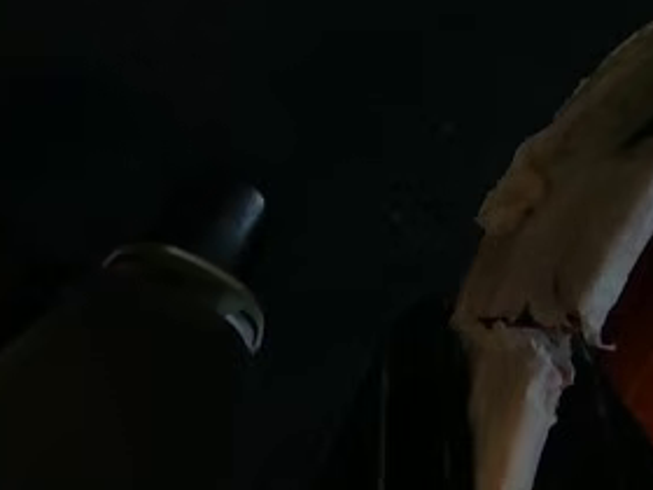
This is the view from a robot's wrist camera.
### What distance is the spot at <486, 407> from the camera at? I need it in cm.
About 7.3cm.

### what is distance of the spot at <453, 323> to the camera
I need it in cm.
About 8.7cm.

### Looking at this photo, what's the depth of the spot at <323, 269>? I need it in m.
About 0.695m.

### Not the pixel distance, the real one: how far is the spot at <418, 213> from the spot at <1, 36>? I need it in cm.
About 31.5cm.

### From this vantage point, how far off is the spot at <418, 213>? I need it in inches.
About 27.3in.

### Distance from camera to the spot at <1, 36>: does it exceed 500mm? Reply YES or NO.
YES.

